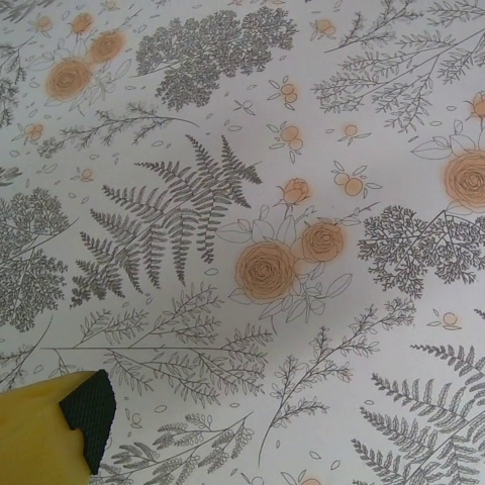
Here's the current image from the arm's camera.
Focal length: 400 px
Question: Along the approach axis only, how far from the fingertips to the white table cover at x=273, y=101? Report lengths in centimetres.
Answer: About 23.6 centimetres along the axis.

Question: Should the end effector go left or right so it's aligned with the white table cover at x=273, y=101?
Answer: Left, no doubt.

